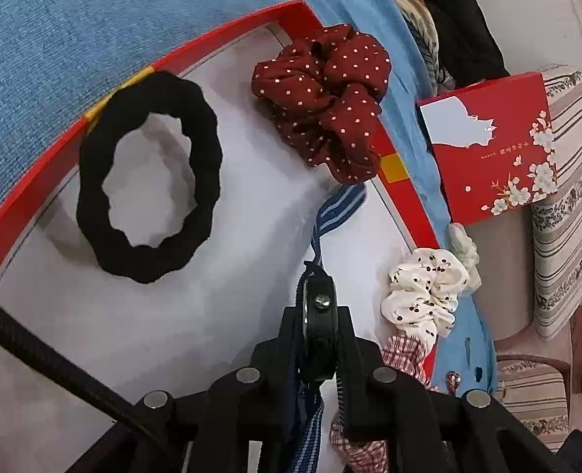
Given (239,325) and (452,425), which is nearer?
(452,425)

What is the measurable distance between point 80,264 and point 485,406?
114mm

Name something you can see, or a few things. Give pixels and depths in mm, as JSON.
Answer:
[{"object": "black scrunchie", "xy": [149, 179], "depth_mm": 90}, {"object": "dark red dotted scrunchie", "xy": [327, 100], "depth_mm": 121}]

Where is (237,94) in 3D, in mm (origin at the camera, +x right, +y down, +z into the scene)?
(-25, -63, 125)

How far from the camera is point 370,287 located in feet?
0.635

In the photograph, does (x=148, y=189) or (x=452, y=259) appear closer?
(x=148, y=189)

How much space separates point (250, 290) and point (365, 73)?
0.111 m

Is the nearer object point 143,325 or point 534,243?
point 143,325

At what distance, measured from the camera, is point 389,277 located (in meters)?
0.219

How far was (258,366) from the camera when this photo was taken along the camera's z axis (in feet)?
0.281

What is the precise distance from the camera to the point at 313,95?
118mm

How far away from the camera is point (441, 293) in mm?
214

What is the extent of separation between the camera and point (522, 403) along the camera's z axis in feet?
2.085

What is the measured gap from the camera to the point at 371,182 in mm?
219

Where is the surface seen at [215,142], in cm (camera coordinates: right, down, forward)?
(-2.5, -3.0, 9.4)

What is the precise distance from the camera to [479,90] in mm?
351

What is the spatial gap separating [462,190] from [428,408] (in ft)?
1.562

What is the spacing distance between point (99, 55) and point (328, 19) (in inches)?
8.25
